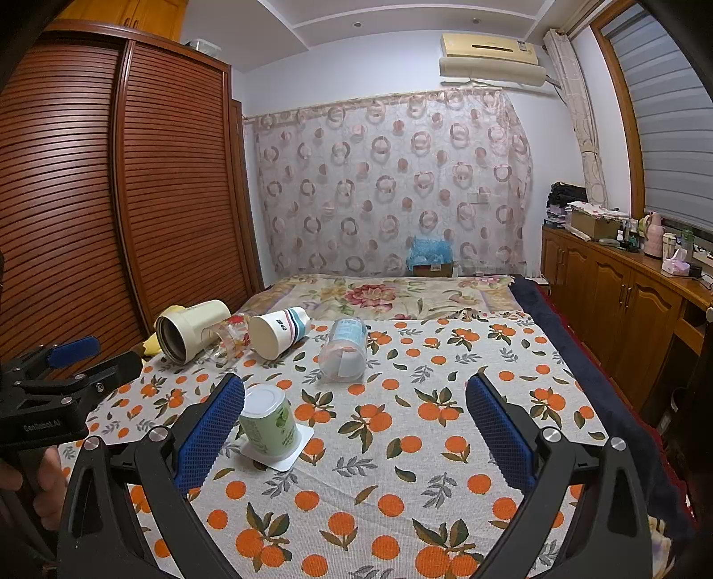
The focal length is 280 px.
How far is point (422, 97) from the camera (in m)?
1.68
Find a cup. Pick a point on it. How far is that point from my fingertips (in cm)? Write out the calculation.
Where the fingertips would meet: at (357, 375), depth ≈ 12.9 cm
Cup: at (273, 332), depth ≈ 37.3 cm
Forward = object depth − fingertip depth = 37.3 − 12.9 = 24.4 cm
Right of the fingertips ≈ -11.7 cm
Down from the fingertips ≈ 1.0 cm
Total distance = √(forward² + right² + down²) = √(24.4² + (-11.7)² + 1.0²) = 27.1 cm
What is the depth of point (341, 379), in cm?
34.1
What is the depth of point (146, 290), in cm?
79.7
